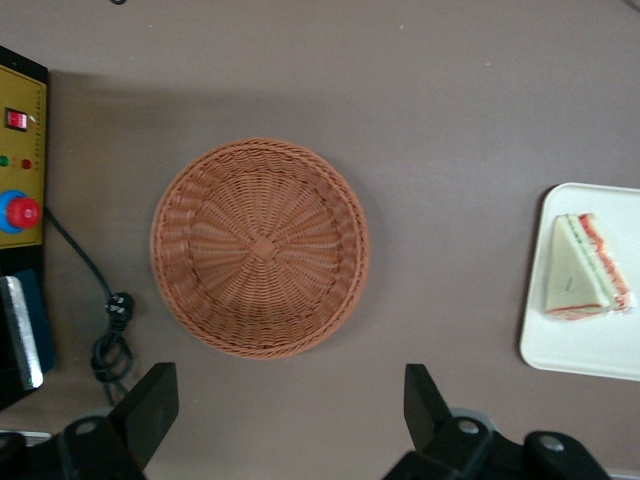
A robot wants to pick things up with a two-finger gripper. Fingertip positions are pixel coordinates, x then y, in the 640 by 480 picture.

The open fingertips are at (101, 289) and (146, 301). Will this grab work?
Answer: No

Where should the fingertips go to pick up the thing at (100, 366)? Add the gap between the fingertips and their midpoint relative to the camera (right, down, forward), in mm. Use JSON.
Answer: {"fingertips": [[95, 335], [129, 340]], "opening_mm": 55, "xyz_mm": [-322, 141, 589]}

